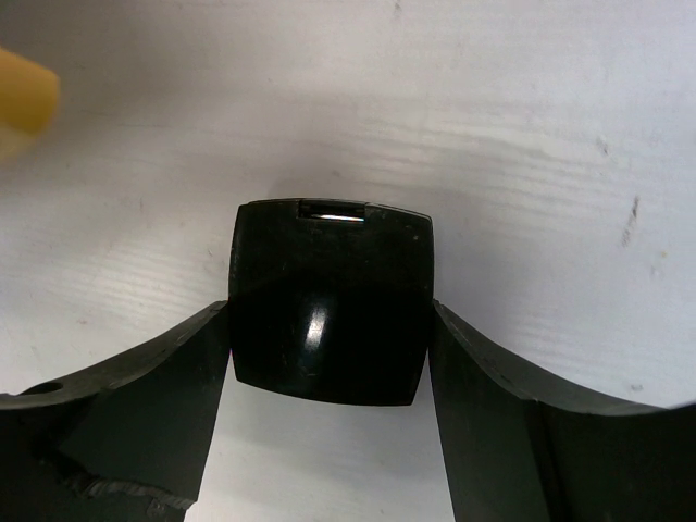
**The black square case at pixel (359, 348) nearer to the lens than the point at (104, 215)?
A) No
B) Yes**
B) Yes

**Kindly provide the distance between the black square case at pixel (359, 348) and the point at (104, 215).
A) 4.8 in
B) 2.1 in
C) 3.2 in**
A) 4.8 in

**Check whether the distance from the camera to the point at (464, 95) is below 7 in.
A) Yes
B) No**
A) Yes

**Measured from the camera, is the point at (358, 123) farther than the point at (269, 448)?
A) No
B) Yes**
A) No

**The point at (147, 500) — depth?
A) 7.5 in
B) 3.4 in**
B) 3.4 in

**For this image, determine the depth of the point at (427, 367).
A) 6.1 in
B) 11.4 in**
A) 6.1 in

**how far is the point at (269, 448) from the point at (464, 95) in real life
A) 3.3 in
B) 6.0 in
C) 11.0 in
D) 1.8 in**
B) 6.0 in

